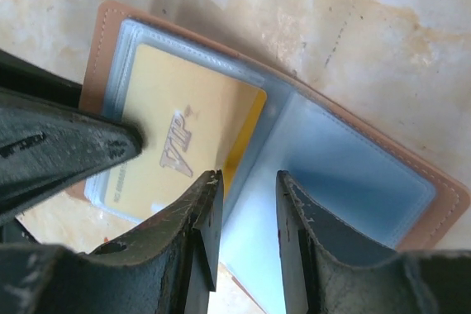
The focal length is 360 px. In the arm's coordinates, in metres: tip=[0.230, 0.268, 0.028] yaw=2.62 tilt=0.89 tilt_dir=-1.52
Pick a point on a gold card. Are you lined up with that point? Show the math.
Gold card: at (193, 109)
Spot straight below the gripper: (262, 171)
Error right in the image ≈ -0.021 m
Error up in the image ≈ 0.028 m
Image right, in the arm's axes = (cos(yaw), sin(yaw)) = (cos(2.62), sin(2.62)) = (-0.867, 0.498)
Image up, in the arm's axes = (-sin(yaw), cos(yaw)) = (-0.498, -0.867)
Move = error right × image right + error up × image up = -0.021 × (-0.867, 0.498) + 0.028 × (-0.498, -0.867) = (0.004, -0.035) m
Target = tip + move = (0.230, 0.268) + (0.004, -0.035) = (0.234, 0.233) m
Length of the move = √(0.004² + (-0.035)²) = 0.035 m
Lined up (within 0.02 m)? 0.035 ≥ 0.02, so no
